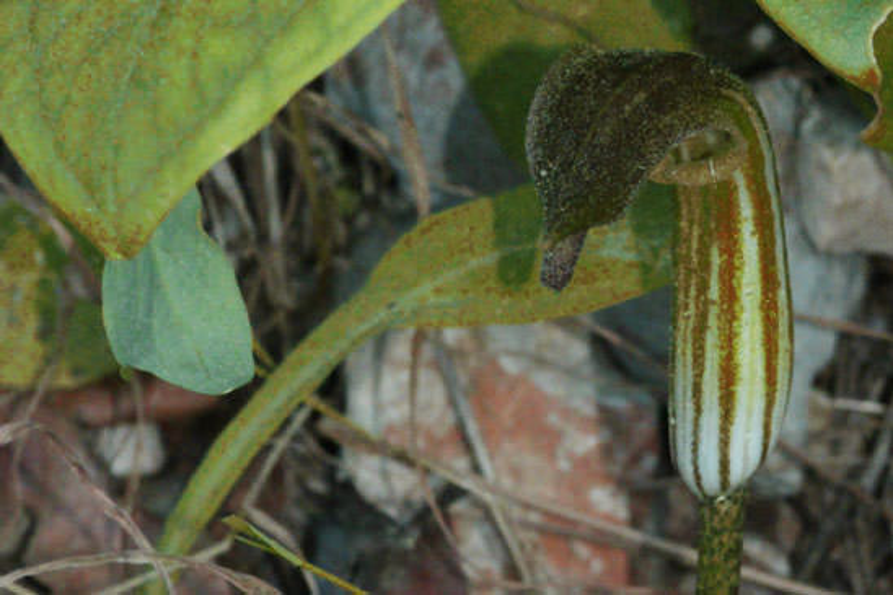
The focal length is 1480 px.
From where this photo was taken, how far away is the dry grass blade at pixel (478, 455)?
16.1 cm
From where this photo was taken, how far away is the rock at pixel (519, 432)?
16.4 cm
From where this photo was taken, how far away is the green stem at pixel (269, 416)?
13.0 cm
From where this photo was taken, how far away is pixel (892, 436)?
17.0 cm
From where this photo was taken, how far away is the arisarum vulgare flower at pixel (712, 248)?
11.1 cm
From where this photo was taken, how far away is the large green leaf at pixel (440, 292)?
12.9 cm
